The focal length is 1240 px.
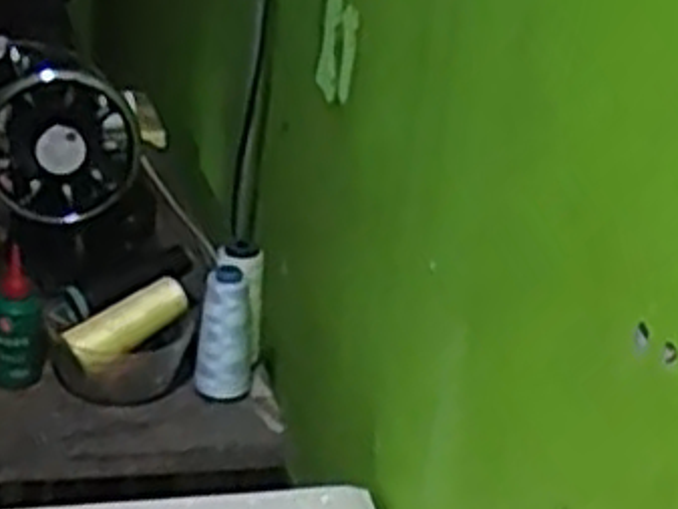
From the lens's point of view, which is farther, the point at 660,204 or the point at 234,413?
the point at 234,413

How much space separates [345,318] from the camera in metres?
1.01

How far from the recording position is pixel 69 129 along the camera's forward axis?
1027 millimetres

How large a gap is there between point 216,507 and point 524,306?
0.31 m

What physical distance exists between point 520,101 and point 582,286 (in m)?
0.13

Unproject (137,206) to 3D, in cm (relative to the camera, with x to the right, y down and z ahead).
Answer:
(-17.8, -4.3, 109.1)

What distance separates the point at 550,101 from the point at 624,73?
0.09 meters

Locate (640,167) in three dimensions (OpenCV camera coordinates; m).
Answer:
(0.132, -0.038, 0.555)

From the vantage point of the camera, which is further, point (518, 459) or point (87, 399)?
point (87, 399)

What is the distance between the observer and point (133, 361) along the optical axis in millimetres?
984

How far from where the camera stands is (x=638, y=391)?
0.56m

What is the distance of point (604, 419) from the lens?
59.1 cm

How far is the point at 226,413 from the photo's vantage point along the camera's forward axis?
100.4 cm

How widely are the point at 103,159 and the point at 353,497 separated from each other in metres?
0.36

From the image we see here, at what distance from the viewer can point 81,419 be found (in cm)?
97.5

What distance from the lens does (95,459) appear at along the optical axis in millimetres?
952

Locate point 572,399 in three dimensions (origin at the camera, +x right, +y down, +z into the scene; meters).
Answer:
(0.115, 0.072, 0.620)

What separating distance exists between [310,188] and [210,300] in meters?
0.15

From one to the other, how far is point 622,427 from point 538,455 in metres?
0.09

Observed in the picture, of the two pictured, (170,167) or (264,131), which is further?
(170,167)

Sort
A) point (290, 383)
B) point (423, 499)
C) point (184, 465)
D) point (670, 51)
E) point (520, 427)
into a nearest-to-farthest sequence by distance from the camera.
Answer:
point (670, 51) < point (520, 427) < point (423, 499) < point (184, 465) < point (290, 383)

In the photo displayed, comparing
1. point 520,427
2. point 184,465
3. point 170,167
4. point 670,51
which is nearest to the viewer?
point 670,51

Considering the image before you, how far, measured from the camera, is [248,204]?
1155 millimetres
